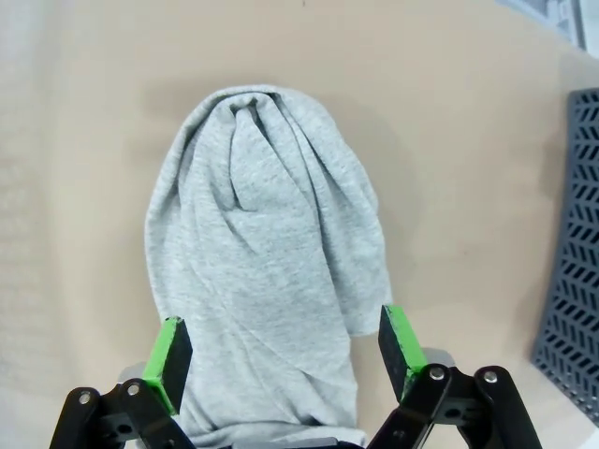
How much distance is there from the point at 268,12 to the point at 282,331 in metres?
0.186

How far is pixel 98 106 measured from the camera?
17.3 cm

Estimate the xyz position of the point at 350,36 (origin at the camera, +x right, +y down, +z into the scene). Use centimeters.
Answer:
(3.2, -12.4, 18.8)

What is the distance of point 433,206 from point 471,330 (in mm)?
115

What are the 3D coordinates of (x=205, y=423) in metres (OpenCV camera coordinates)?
(-0.065, 0.130, 0.202)

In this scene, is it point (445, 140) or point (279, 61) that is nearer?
point (279, 61)

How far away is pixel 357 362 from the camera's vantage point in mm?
238

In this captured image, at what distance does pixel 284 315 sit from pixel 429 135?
148 mm

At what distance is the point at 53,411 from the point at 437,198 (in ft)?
1.169

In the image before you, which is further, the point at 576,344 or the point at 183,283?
the point at 576,344

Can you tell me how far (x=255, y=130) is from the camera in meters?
0.144

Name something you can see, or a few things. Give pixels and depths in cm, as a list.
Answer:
- grey shirt [267,271]: 15.8 cm

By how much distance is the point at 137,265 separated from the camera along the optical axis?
0.198 meters

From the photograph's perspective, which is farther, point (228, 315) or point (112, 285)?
point (112, 285)

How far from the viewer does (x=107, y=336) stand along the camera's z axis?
0.670 ft

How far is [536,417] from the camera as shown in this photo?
30.9cm

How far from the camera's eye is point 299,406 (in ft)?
0.643

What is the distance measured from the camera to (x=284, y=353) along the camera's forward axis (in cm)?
17.6
